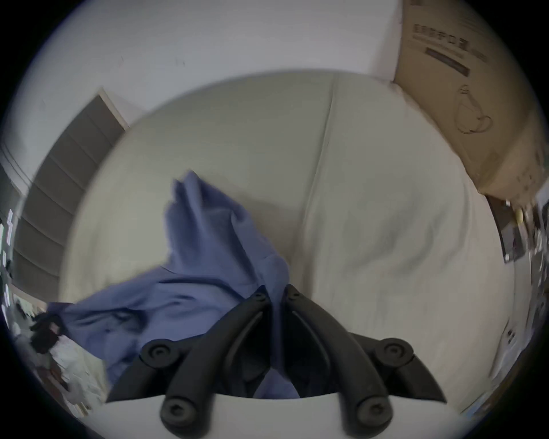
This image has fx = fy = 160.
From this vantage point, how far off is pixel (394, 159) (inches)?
Roughly 8.1 in from the viewpoint.
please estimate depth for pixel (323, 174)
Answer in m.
About 0.207 m from the camera.
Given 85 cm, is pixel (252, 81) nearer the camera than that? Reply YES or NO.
YES.
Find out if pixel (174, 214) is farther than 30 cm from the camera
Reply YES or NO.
NO.
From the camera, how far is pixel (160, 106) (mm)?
Roughly 600 mm.
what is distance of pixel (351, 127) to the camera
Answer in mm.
It's roughly 246 mm from the lens.
